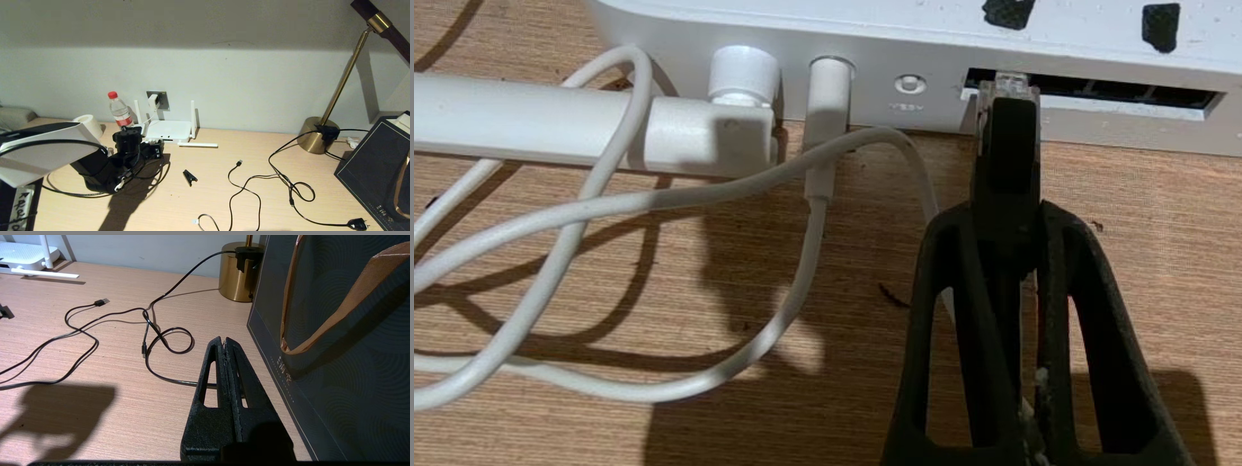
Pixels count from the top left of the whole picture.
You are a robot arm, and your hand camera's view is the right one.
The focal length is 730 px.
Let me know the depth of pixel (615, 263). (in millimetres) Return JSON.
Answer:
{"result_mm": 162}
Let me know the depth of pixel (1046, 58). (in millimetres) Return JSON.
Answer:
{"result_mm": 138}
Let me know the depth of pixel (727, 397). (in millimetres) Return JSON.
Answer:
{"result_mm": 148}
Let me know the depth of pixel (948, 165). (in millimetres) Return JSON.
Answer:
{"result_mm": 165}
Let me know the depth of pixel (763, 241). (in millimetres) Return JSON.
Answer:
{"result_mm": 161}
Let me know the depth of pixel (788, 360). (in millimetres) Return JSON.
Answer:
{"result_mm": 150}
